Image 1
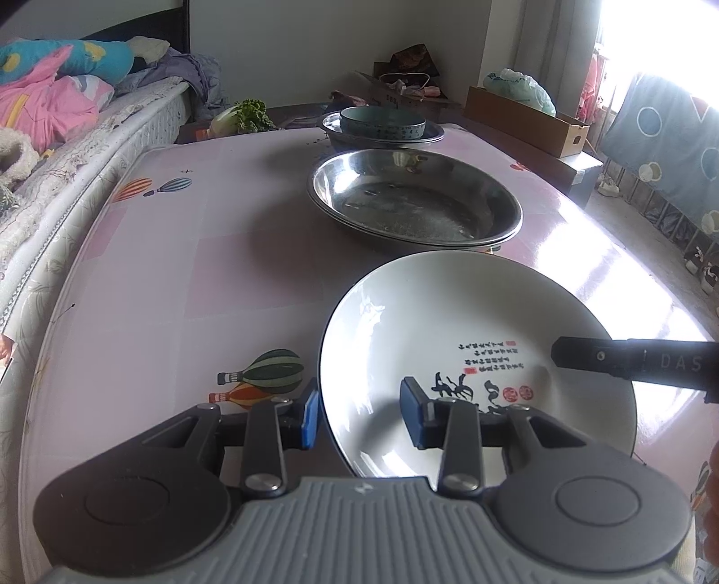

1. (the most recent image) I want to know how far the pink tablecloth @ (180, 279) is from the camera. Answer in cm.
Approximately 23.6 centimetres.
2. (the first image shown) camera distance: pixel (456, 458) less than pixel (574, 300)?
Yes.
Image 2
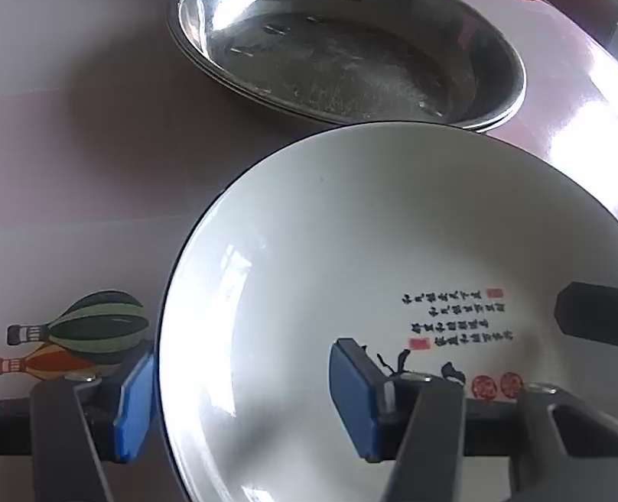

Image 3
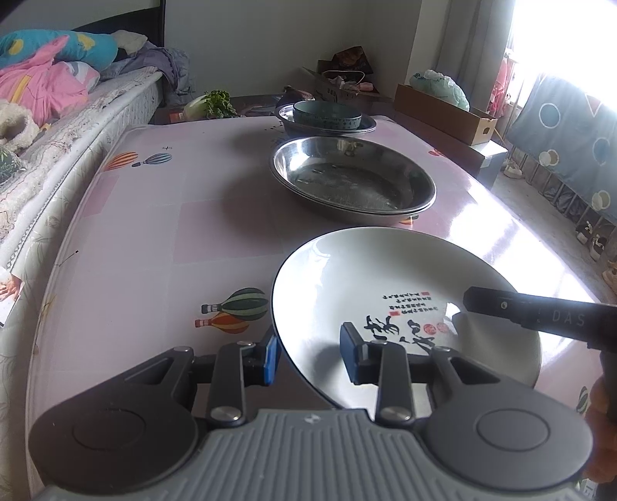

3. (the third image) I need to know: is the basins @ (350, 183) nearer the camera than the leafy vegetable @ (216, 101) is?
Yes.
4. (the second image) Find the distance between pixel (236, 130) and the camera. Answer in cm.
Approximately 27.3 centimetres.
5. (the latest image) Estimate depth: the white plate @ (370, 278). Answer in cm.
Approximately 20.7 centimetres.
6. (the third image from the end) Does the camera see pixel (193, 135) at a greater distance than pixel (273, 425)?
Yes.
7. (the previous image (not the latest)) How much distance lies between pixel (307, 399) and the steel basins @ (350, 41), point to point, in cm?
Approximately 24.6 centimetres.
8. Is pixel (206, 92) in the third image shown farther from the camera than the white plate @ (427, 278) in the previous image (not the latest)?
Yes.
